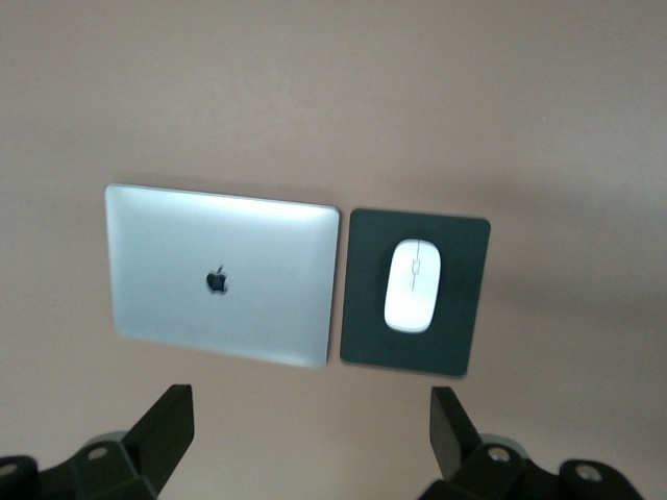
Tell me the distance between the camera and the surface at (455,257). In cm, please. Reply in plain English.

About 47.9 cm from the camera.

Which of the surface at (584,99) or the surface at (288,440) is the shorter distance from the camera? Reply in plain English.

The surface at (584,99) is nearer.

I'd like the distance from the camera to the surface at (393,74). In cm, please. Reply in plain English.

Close to 44.0 cm.

What's the camera's distance to the surface at (182,227)? In cm, please. Reply in plain English.

Looks like 51.1 cm.

What's the range from the camera to the surface at (489,224)? In cm, please. Reply in plain English.

46.5 cm.

What's the depth of the surface at (477,319) in this frame? In cm, please. Reply in plain English.

49.5 cm, roughly.

Measure the surface at (455,257) to the surface at (393,74), straight line. In cm, please. Reply in plain English.

roughly 21.9 cm

